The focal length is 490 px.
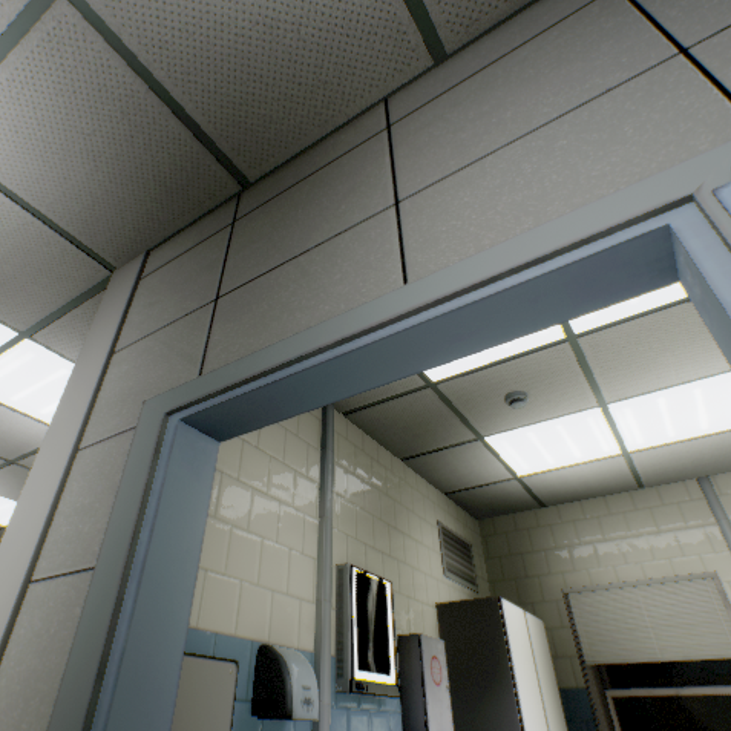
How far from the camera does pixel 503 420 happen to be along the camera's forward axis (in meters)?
4.17

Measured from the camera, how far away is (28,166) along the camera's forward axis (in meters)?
2.15

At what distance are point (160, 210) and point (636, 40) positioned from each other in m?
2.04

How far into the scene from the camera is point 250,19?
173 centimetres

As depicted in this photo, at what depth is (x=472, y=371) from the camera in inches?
142

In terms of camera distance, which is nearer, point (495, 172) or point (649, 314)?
point (495, 172)

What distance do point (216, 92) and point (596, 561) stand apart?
17.9 feet

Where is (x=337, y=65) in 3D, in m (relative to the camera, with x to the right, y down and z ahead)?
(-0.11, -1.18, 1.87)

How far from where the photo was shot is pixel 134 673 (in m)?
1.24

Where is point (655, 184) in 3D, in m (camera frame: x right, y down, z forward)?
(0.61, -0.39, 1.08)

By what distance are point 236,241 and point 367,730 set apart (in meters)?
2.94

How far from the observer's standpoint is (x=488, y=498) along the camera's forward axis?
556 centimetres

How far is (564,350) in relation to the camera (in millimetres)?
3408

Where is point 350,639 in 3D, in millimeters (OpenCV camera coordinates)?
(-103, 1642, 3006)

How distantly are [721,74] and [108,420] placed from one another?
85.6 inches

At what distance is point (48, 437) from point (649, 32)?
8.43ft

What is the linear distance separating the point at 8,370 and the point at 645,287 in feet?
13.0

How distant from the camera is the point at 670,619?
15.5ft

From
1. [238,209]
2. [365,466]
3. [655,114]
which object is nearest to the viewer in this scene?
[655,114]

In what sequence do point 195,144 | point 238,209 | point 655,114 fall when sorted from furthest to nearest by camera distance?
1. point 238,209
2. point 195,144
3. point 655,114

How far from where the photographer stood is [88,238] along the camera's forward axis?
2.49m

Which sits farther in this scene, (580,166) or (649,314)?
(649,314)

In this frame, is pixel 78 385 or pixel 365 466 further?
pixel 365 466
